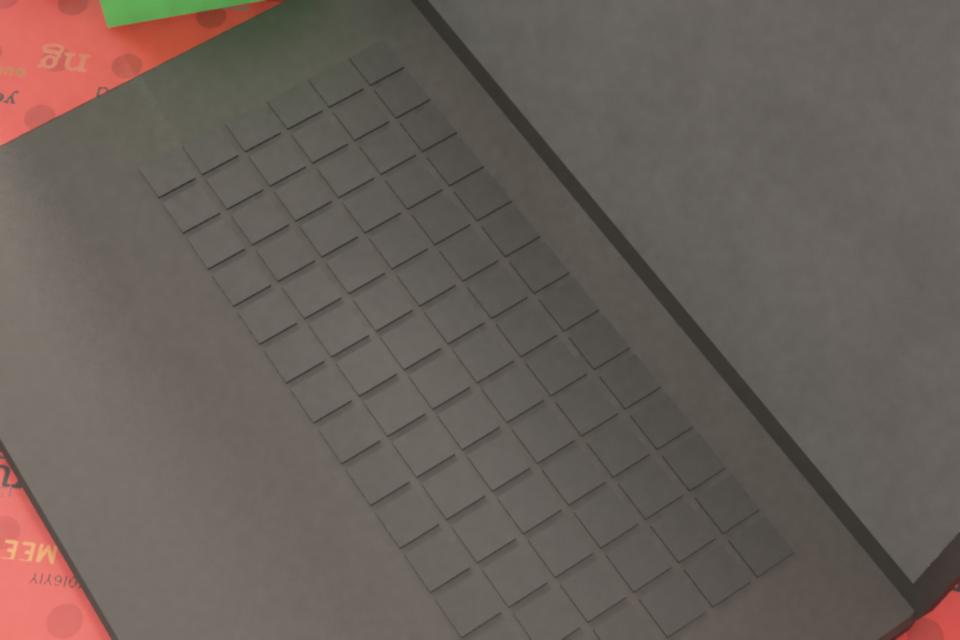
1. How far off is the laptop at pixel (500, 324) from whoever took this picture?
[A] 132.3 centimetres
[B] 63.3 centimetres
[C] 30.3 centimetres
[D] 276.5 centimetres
B
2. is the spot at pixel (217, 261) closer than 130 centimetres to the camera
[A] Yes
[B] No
A
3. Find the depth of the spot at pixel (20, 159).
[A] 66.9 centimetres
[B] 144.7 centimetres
A
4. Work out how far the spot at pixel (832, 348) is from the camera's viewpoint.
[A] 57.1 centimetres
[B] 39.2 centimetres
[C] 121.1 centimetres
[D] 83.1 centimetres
A
